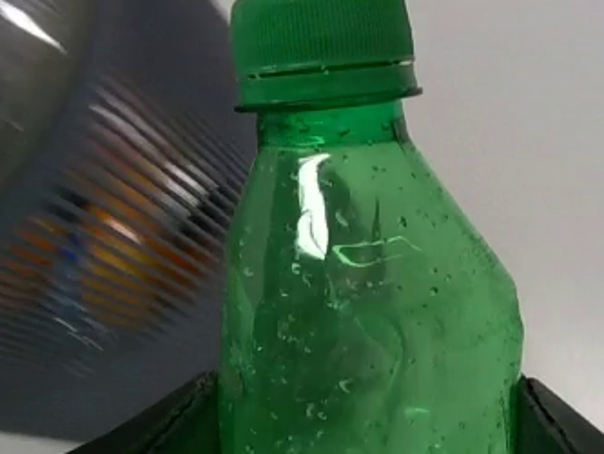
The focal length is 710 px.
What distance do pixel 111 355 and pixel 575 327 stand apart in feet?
0.89

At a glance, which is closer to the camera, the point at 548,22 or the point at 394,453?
the point at 394,453

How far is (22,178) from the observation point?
8.92 inches

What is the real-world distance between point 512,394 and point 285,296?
4.6 cm

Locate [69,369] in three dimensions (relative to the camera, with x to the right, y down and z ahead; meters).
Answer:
(-0.097, 0.061, 0.310)

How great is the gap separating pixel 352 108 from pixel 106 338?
8.45 inches

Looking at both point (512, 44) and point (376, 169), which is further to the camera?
point (512, 44)

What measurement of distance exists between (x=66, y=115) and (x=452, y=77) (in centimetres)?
39.3

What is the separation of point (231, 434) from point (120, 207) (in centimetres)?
14.5

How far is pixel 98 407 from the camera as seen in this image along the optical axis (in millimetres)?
347

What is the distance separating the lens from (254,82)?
0.11m

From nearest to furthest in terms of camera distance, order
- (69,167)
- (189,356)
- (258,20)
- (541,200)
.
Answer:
(258,20) < (69,167) < (189,356) < (541,200)

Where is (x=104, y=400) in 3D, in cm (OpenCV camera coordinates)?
(-9.2, 8.2, 34.1)

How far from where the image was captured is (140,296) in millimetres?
284

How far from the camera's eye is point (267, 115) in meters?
0.11

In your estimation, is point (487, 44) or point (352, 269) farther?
point (487, 44)

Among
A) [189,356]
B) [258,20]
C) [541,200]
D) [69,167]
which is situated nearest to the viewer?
[258,20]

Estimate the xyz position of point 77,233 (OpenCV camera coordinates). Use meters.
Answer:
(-0.074, 0.003, 0.251)

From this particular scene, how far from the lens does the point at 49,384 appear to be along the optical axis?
0.32 m

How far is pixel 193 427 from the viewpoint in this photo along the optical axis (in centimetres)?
12.2

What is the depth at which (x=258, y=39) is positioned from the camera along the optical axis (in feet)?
0.36

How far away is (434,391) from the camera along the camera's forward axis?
0.369 feet

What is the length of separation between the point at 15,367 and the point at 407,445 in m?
0.23
